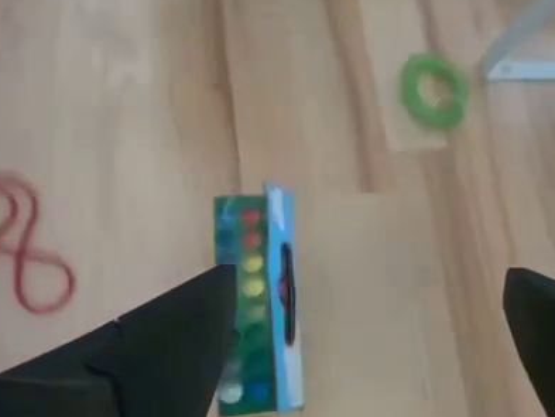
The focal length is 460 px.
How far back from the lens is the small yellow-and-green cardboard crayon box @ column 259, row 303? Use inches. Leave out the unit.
6.0
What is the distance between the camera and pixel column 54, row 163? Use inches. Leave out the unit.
10.2
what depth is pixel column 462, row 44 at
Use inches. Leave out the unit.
12.3
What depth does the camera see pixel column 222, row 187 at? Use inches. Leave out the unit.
10.4
